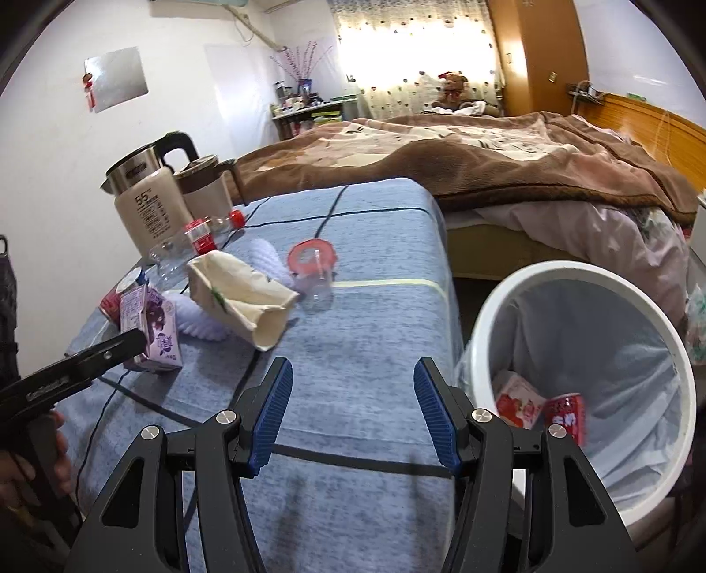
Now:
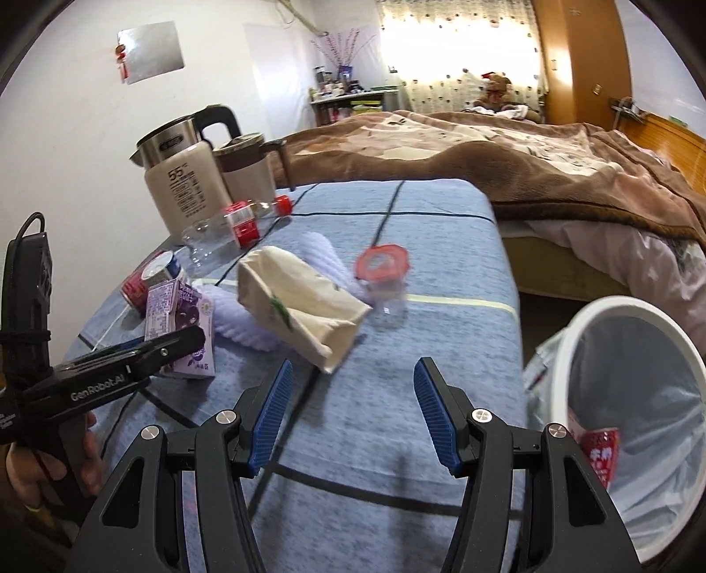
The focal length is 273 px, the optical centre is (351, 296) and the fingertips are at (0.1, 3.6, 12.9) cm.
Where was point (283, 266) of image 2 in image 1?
[224, 265]
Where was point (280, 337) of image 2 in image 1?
[227, 327]
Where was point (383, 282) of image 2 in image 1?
[311, 272]
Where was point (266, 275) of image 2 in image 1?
[210, 274]
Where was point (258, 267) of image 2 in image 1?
[203, 268]
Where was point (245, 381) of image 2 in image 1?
[202, 367]
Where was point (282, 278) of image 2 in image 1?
[223, 275]
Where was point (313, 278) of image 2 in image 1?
[249, 273]
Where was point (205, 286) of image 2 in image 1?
[170, 294]
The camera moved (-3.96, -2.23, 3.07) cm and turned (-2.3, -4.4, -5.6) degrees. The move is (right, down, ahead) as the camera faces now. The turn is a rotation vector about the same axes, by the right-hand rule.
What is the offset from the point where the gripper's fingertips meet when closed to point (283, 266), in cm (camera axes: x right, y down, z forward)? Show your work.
Same point in image 1: (224, 265)
Lens distortion: too large to triangulate
Depth by eye ~ 17.8 cm
Right of the camera ~ -4.6 cm
Down from the camera ~ -2.0 cm
Offset = (right, down, depth) - fingertips = (-4.6, -2.0, 17.8) - (0.1, 3.6, 12.9) = (-4.7, -5.6, 4.9) cm
Between the fingers? no
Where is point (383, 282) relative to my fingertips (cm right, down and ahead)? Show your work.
Same point in image 1: (311, 272)
Lens distortion: small
Corrected for the turn = (311, 272) rotated by (2.3, 4.4, 5.6) degrees = (335, 258)
Shift in x = 335 - 383 = -48 px
Pixels from centre = 335 - 351 = -16 px
Depth = (focal length * move right - pixels from centre * move ahead) / shift = (273 * (-3.96) - (-16) * 3.07) / (-48) = (-1081.08 - (-49.12)) / (-48) = -1031.96 / (-48) = 21.5 cm
Right of the camera = (x - centre x) * depth / focal length = (383 - 351) * 21.5 / 273 = 2.5 cm
Down from the camera = (y - centre y) * depth / focal length = (282 - 296) * 21.5 / 273 = -1.1 cm
Offset = (right, down, depth) - fingertips = (2.5, -1.1, 21.5) - (0.1, 3.6, 12.9) = (2.4, -4.7, 8.6) cm
Between the fingers? no
